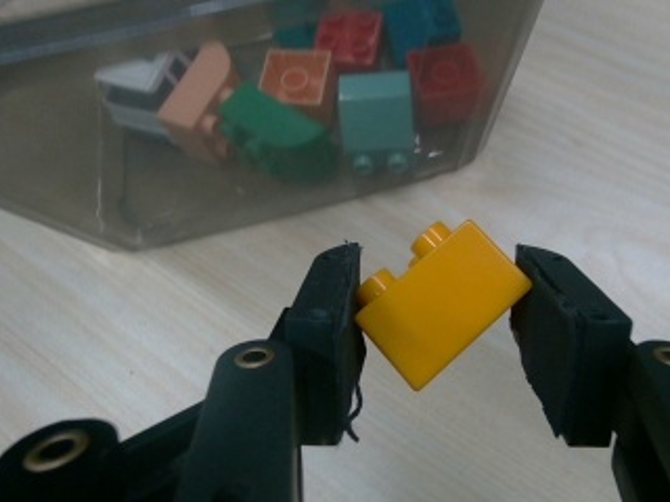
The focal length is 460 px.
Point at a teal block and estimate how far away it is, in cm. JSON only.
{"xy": [373, 93], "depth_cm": 14.4}
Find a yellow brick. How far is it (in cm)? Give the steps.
Pixel: (428, 310)
Endpoints: (379, 348), (492, 243)
Apparent span = √((492 - 379)² + (348 - 243)²) = 154 px
Physical span ≈ 3.0 cm
Distance = focal length × physical span / apparent span = 460 × 3.0 / 154 = 9.0 cm
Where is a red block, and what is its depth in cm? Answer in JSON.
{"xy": [447, 78], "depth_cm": 14.9}
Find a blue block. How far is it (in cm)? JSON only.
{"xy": [423, 24], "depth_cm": 12.3}
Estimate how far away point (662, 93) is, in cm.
23.5
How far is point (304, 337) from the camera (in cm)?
7.3
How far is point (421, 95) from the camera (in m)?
0.153
